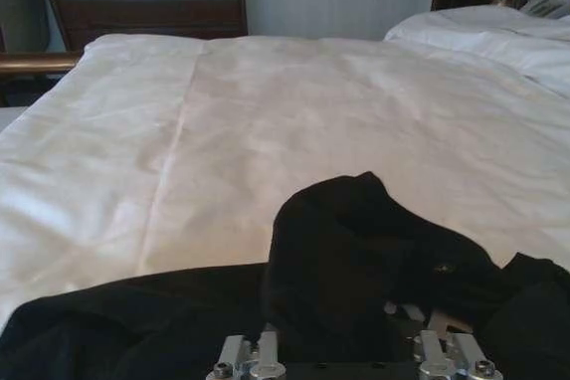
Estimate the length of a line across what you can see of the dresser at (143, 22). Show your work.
True size ~ 113.5 cm
Edges: (58, 22), (246, 22)
Size in the image = 246 - 58 = 188 px
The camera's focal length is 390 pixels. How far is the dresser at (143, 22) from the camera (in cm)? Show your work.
Depth = focal length * true size / size in the image = 390 * 113.5 / 188 = 235.5 cm
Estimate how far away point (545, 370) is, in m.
0.203
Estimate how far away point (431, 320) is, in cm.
29.8
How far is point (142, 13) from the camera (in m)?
2.435
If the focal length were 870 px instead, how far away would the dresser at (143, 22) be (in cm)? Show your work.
Depth = focal length * true size / size in the image = 870 * 113.5 / 188 = 525.2 cm
